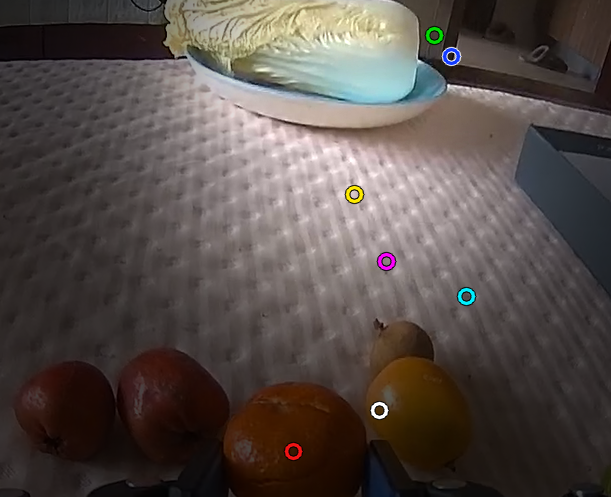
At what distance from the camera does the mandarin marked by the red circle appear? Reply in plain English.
The distance from the camera to the mandarin marked by the red circle is 13.5cm.
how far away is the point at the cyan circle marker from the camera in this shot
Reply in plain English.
The point at the cyan circle marker is at a depth of 28.9cm.
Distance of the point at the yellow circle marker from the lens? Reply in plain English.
The distance between the lens and the point at the yellow circle marker is 36.0cm.
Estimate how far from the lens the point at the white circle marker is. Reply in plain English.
The distance from the camera to the point at the white circle marker is 19.6cm.
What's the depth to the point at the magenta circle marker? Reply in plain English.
The camera is separated from the point at the magenta circle marker by 30.4cm.
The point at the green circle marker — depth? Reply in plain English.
From where the picture was taken, the point at the green circle marker is about 222.3cm away.
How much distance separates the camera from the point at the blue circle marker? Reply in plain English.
From the lens, the point at the blue circle marker is about 230.0cm away.
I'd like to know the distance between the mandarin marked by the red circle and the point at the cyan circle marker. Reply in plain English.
A straight line from the mandarin marked by the red circle to the point at the cyan circle marker would be 17.4cm long.
